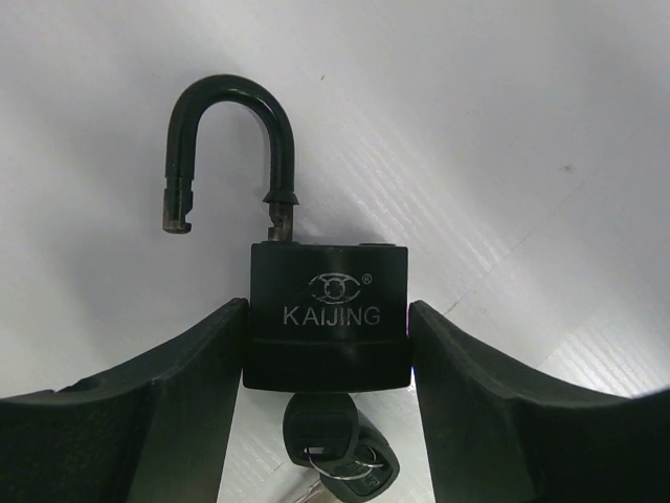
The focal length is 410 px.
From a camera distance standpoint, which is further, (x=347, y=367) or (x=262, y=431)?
(x=262, y=431)

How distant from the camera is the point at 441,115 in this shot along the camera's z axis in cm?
15.5

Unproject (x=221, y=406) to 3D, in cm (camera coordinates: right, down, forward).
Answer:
(-3.3, 4.3, 11.6)

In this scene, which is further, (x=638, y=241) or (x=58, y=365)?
(x=638, y=241)

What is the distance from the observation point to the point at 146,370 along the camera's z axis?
8.4 centimetres

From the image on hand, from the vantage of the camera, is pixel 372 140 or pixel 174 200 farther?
pixel 372 140

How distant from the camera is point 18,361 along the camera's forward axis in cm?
13.7

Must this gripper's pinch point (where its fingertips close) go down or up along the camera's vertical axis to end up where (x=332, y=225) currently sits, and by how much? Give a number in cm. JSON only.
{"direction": "up", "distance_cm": 3.0}

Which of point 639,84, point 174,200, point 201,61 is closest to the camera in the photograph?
point 174,200

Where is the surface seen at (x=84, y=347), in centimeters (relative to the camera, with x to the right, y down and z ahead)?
(-8.8, 3.1, 14.0)

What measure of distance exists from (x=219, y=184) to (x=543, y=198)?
12.9 centimetres

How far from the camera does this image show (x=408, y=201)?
0.157 m

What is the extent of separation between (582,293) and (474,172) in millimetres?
73

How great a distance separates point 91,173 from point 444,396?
13.1cm

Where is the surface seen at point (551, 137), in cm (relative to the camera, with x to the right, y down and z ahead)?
(8.7, -4.9, 16.5)

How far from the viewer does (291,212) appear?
0.454ft

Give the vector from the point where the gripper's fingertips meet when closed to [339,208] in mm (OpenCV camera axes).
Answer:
(5, -37, 3)

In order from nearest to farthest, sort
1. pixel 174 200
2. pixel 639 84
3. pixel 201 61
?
1. pixel 174 200
2. pixel 201 61
3. pixel 639 84

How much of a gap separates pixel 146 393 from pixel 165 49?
11.6cm

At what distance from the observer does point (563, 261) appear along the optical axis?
172 mm

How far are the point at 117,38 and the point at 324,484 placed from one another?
170 millimetres

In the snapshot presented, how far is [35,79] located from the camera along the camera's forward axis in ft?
0.426

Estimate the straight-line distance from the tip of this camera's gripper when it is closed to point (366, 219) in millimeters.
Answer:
36

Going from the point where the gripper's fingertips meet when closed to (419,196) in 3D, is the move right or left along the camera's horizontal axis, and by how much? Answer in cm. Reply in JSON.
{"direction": "right", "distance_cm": 3.5}

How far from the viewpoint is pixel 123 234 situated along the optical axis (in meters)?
0.139

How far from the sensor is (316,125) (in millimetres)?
147

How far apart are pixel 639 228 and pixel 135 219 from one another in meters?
0.206
